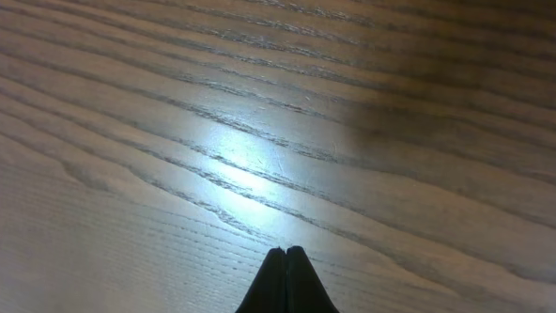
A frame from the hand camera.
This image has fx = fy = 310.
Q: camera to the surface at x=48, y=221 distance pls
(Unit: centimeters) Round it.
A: 19 centimeters.
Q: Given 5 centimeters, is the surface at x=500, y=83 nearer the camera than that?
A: No.
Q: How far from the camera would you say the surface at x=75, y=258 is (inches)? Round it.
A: 8 inches.
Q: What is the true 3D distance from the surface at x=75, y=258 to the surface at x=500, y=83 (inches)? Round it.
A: 10 inches.
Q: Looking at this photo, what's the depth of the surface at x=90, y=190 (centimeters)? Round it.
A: 17 centimeters.
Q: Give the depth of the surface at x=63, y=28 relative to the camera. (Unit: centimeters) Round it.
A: 13 centimeters.
